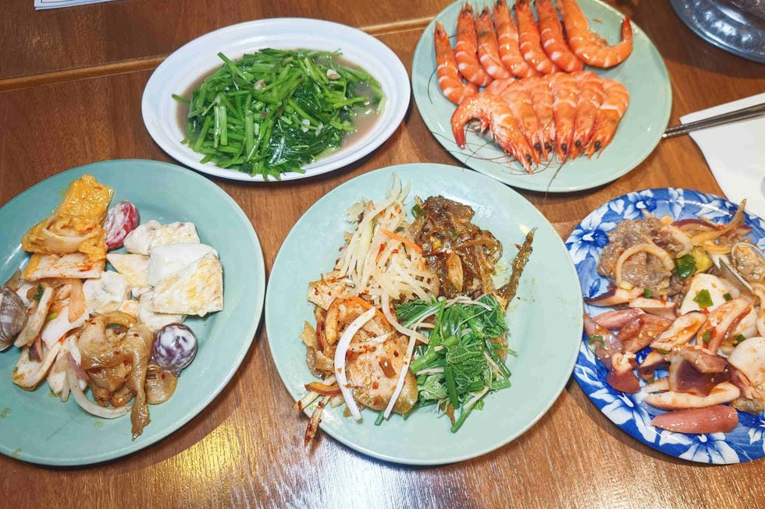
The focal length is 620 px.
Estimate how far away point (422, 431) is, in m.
0.399
